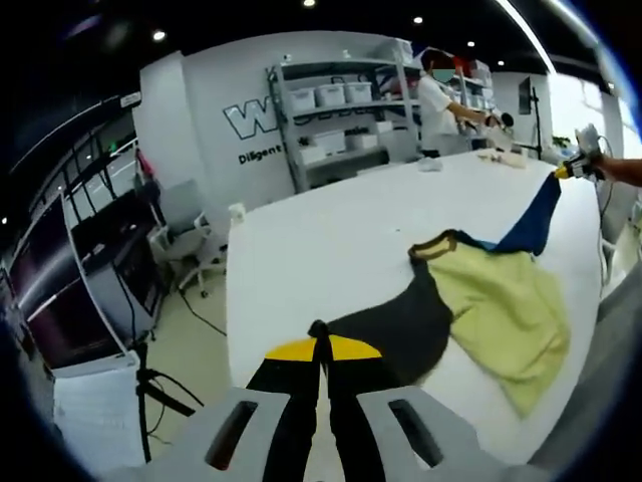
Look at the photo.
### For this photo, is the spot at pixel x=419, y=88 or the brown collar near x=433, y=246 closer to the camera?
The brown collar near x=433, y=246

### For this photo, is the black sleeve near x=401, y=326 or the white table near x=331, y=231 closer to the camera?
The black sleeve

### For this photo, is the person near x=436, y=105 or the office chair near x=191, y=241 closer to the camera?
The person

### For this photo, is the spot at pixel x=396, y=117 or the spot at pixel x=436, y=343 closer to the camera?
The spot at pixel x=436, y=343

### For this photo, is the spot at pixel x=391, y=100 or the spot at pixel x=383, y=83 closer to the camera?
The spot at pixel x=391, y=100

### Estimate the distance that separates the person near x=436, y=105 and the black sleeve near x=401, y=326.
Approximately 5.2 feet

